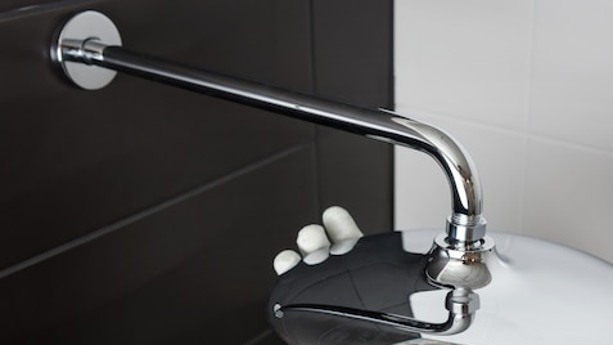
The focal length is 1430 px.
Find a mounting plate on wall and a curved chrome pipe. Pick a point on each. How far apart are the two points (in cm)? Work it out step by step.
Mounting plate on wall: pixel (77, 48), depth ≈ 108.1 cm
Curved chrome pipe: pixel (287, 104), depth ≈ 97.7 cm
Gap across the image ≈ 17.6 cm
Depth gap = 108.1 − 97.7 = 10.4 cm
Total distance = √(gap across the image² + depth gap²) = √(17.6² + 10.4²) = 20.4 cm
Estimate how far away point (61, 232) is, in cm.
112.5
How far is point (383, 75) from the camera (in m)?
1.45
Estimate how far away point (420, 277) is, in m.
0.98
